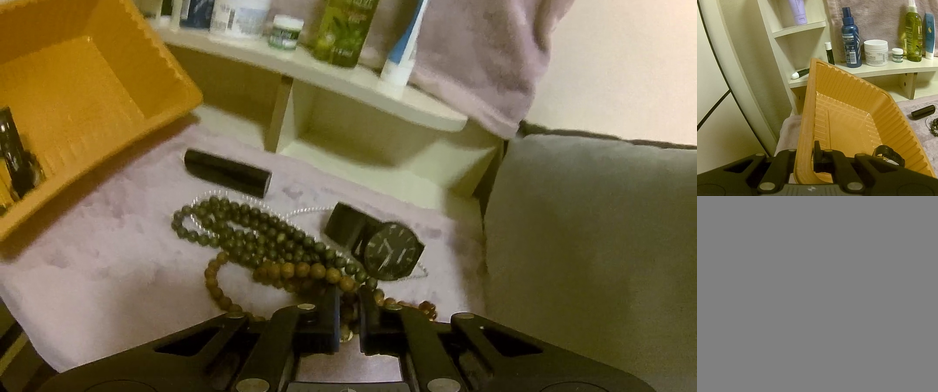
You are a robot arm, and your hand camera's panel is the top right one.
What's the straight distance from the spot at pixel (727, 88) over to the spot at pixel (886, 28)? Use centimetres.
Looks like 50.0 cm.
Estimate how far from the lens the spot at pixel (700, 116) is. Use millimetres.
Estimated at 292 mm.
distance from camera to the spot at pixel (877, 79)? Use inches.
16.8 in from the camera.
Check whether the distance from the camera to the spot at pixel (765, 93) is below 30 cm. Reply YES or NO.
NO.
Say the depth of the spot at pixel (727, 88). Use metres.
Depth: 0.410 m.
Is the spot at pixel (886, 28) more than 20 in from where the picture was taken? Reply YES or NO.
NO.
